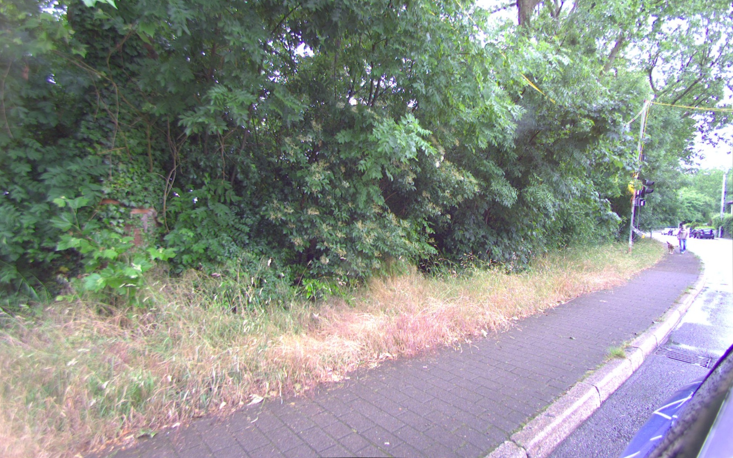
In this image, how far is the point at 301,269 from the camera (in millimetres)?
5251

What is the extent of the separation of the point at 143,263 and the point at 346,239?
2.33 meters

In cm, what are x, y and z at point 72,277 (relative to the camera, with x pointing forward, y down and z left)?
(352, 43, 274)

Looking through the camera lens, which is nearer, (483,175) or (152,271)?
(152,271)

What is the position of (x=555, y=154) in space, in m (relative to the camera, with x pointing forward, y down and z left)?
(7.71, -1.45, -3.82)

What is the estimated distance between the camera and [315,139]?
437cm

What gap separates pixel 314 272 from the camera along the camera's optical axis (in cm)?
530

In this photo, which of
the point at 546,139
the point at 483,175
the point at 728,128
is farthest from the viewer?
the point at 728,128

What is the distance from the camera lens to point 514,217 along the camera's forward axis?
8748 millimetres

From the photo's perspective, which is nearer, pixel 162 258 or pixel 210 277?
pixel 162 258

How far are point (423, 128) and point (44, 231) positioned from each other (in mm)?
3551

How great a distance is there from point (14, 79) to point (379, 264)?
406 cm

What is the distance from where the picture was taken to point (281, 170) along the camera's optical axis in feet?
15.7

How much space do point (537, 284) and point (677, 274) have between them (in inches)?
261

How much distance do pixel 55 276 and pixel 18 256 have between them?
425 millimetres

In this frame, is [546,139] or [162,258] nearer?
[162,258]

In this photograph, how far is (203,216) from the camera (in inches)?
178

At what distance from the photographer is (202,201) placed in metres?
4.42

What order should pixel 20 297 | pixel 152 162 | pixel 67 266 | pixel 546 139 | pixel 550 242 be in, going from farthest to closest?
pixel 550 242 > pixel 546 139 > pixel 152 162 > pixel 67 266 > pixel 20 297

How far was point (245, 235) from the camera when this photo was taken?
4917 mm

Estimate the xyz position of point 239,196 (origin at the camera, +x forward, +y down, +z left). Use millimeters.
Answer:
(4586, -375, 1537)

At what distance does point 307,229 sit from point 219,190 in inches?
47.3

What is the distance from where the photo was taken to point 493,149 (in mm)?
7665
